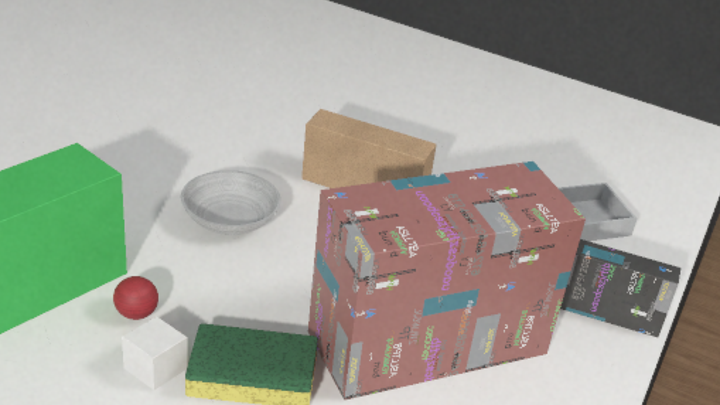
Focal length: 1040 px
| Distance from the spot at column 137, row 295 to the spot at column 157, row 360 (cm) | 8.6 |
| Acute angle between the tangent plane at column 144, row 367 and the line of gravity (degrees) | 0 |
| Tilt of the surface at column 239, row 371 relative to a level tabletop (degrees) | 0 |
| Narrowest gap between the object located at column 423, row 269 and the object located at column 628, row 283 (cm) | 1.8 |
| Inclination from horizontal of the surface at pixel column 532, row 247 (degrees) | 90 |
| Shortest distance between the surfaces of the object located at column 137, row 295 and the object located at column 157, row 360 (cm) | 3.0 |
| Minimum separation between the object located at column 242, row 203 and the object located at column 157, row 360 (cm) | 15.8 |
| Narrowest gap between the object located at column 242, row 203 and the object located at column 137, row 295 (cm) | 10.5 |
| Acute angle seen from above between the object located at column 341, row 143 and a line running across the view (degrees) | 22 |
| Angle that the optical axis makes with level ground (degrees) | 34 |
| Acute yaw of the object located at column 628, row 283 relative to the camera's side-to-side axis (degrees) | 20 |
